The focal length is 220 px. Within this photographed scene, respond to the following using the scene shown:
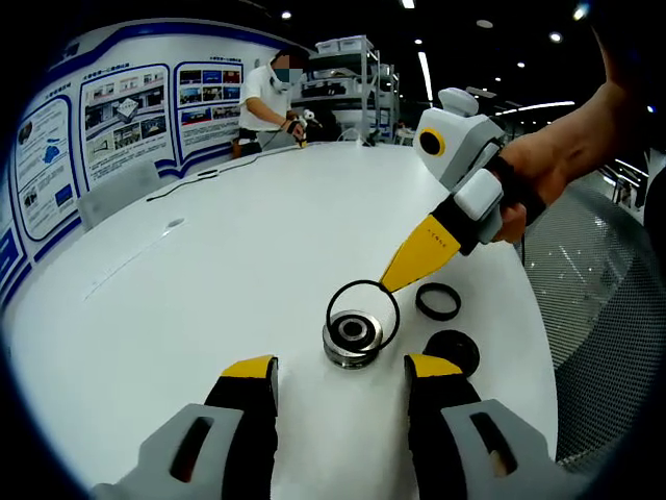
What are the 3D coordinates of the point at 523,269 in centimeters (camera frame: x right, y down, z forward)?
(25.7, 1.9, 22.2)

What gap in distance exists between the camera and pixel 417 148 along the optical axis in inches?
7.15

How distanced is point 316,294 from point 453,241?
0.132 metres

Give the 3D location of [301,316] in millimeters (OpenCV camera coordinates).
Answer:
(-31, 52, 181)

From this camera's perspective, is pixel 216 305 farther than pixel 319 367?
Yes

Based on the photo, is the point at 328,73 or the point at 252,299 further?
the point at 328,73

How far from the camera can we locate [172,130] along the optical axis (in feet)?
4.606

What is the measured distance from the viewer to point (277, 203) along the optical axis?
0.404 meters

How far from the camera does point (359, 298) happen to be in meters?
0.198

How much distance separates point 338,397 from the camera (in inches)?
4.77

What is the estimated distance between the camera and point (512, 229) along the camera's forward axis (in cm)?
14.4

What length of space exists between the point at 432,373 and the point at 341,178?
0.533 meters

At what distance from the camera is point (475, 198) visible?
108 mm

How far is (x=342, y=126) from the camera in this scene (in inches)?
92.93

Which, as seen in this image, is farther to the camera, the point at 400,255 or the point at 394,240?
the point at 394,240

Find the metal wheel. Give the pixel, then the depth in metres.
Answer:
(352, 338), 0.139 metres

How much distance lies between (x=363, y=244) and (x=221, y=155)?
2528 millimetres

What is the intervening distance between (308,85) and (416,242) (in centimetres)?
277.4
